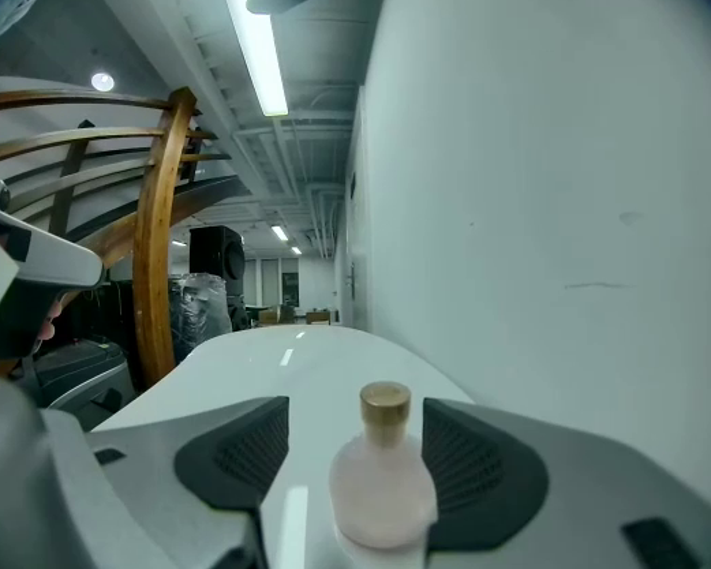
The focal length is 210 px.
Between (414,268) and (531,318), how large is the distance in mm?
324

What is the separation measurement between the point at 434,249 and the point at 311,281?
2666 mm

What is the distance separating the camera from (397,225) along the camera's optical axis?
0.600 meters

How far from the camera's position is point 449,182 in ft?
1.096

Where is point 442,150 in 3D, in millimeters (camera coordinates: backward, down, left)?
(-343, -254, -161)

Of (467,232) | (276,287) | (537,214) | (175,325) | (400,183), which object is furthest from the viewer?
(276,287)

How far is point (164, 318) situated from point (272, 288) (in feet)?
6.901

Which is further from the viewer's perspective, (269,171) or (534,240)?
(269,171)

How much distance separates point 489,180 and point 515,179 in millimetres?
45

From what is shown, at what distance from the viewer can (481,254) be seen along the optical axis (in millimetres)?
269

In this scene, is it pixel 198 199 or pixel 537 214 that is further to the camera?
pixel 198 199

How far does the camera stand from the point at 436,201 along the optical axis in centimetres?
38.4

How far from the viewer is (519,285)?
0.203m

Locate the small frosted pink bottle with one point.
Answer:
(384, 494)

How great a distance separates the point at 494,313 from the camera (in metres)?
0.241

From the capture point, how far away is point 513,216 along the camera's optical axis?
208 millimetres

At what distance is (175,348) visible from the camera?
1.005 meters

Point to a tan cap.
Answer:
(384, 411)

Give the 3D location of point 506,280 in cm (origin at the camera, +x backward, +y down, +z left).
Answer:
(-22.2, -0.8, -18.5)
